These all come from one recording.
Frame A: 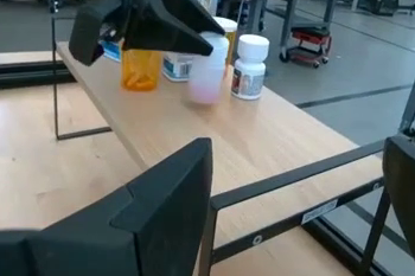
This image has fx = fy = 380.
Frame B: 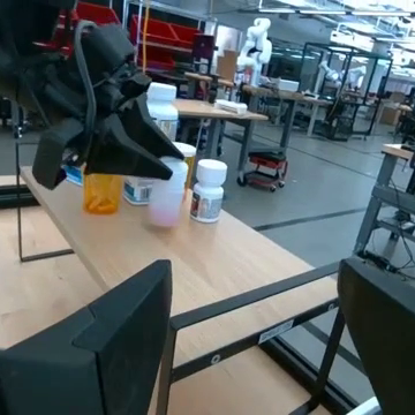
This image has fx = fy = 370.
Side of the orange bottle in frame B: left.
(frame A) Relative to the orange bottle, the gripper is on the right.
